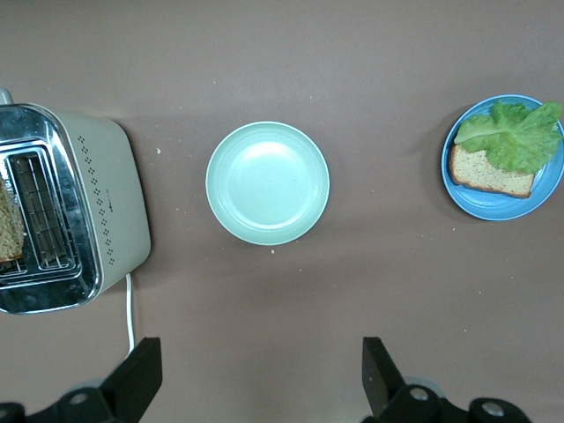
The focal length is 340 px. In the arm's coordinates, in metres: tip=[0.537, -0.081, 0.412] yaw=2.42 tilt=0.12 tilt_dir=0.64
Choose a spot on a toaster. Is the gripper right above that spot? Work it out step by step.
Toaster: pixel (69, 171)
Where the gripper would land: (284, 202)
Offset right in the picture ≈ -0.242 m
Offset up in the picture ≈ 0.069 m
Picture right, in the arm's axes = (cos(yaw), sin(yaw)) = (cos(2.42), sin(2.42)) = (-0.751, 0.661)
Picture up, in the arm's axes = (-sin(yaw), cos(yaw)) = (-0.661, -0.751)
Move = offset right × picture right + offset up × picture up = -0.242 × (-0.751, 0.661) + 0.069 × (-0.661, -0.751) = (0.136, -0.212) m
New position = tip + move = (0.537, -0.081) + (0.136, -0.212) = (0.673, -0.293) m
Length of the move = √(0.136² + (-0.212)²) = 0.252 m
Lined up (within 0.02 m)? 0.252 ≥ 0.02, so no
